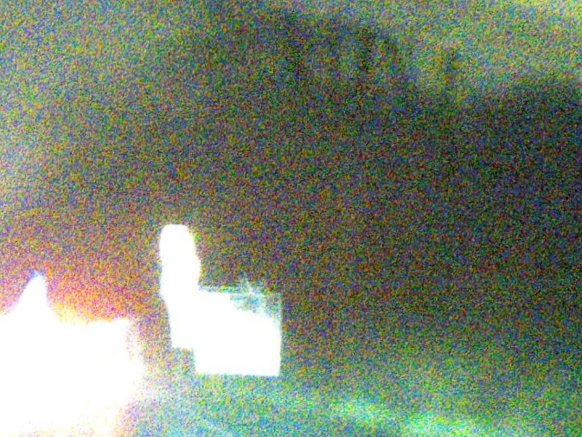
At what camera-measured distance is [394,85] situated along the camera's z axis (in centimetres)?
4451

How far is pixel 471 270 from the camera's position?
25444mm

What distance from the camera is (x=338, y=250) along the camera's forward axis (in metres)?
51.1

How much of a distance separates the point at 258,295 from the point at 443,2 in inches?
901

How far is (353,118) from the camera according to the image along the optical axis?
4415cm

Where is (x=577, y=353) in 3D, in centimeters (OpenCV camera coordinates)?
(484, 220, 2414)

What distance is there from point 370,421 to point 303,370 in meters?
10.8

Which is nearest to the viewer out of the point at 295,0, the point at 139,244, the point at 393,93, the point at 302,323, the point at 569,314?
the point at 295,0

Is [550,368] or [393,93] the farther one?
[393,93]

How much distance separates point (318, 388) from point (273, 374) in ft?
17.7

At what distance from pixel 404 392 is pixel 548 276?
3.46 metres

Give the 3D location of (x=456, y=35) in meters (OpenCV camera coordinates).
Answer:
(1.95, -2.07, 17.11)

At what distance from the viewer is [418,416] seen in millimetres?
25572

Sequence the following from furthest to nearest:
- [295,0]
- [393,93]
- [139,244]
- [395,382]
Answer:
[393,93] → [139,244] → [395,382] → [295,0]

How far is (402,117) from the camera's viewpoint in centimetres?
4456

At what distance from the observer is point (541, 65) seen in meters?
18.0

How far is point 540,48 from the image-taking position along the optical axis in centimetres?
1725

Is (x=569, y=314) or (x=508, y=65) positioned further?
(x=569, y=314)

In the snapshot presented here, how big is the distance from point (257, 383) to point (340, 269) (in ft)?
43.2

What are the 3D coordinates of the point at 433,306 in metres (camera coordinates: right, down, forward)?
(2.98, 1.78, 29.71)

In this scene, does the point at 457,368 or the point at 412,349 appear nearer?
the point at 457,368

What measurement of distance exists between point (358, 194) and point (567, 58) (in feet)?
110

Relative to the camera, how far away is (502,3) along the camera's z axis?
1562cm
